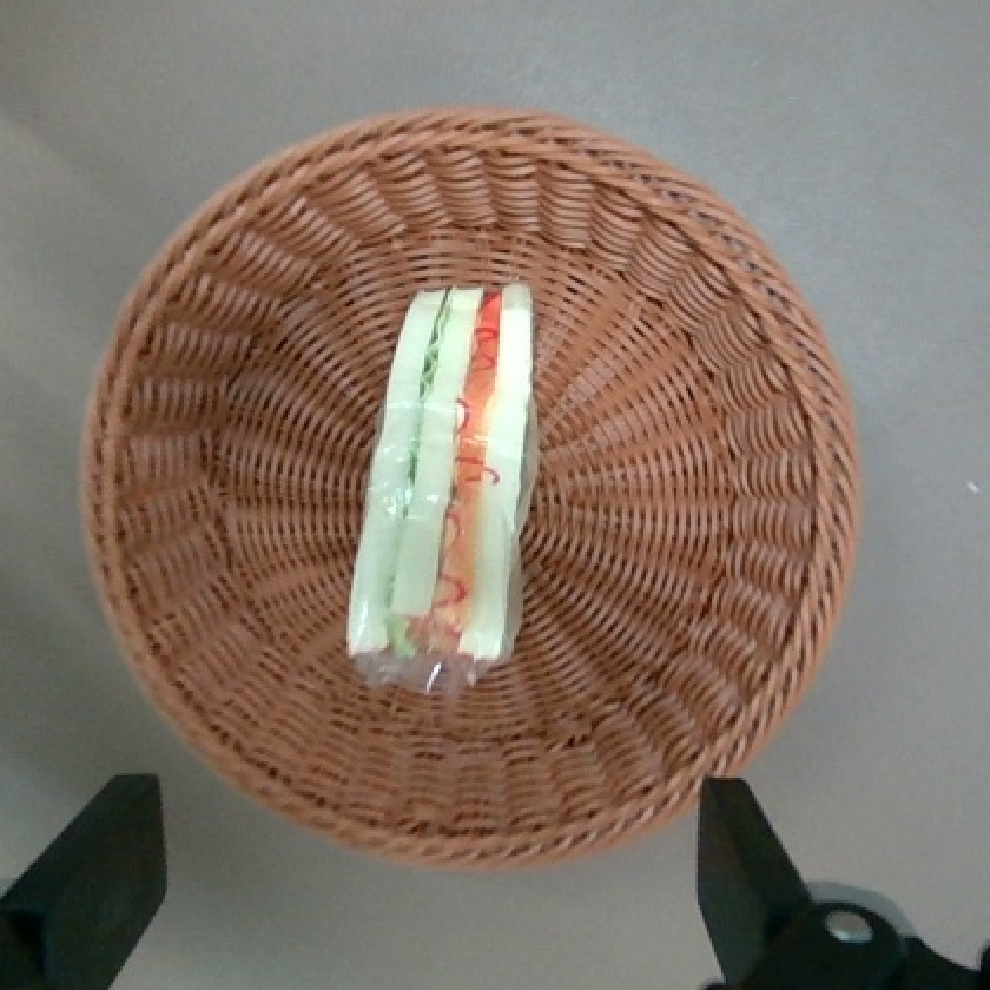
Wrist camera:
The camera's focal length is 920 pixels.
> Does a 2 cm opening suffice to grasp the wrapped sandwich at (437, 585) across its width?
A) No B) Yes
A)
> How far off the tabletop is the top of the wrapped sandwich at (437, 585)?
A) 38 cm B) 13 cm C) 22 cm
B)
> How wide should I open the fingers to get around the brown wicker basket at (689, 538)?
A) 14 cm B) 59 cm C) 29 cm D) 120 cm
C)
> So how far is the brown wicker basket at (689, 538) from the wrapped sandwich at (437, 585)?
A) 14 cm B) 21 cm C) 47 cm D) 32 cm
A)
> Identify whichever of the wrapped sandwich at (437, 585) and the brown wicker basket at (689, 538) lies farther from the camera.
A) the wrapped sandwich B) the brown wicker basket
B)
